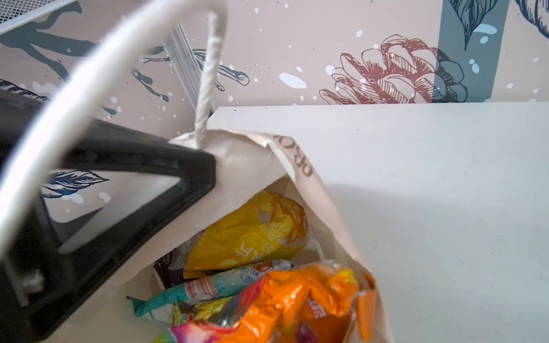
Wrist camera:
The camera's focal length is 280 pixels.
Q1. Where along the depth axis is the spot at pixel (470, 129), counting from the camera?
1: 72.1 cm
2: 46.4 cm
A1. 2

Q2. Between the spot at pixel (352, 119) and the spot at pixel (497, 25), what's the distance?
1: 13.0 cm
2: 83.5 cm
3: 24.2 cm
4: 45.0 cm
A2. 3

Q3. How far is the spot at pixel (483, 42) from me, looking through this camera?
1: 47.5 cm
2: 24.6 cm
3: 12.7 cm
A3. 1

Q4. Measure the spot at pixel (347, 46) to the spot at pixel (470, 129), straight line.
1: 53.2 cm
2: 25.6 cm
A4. 2

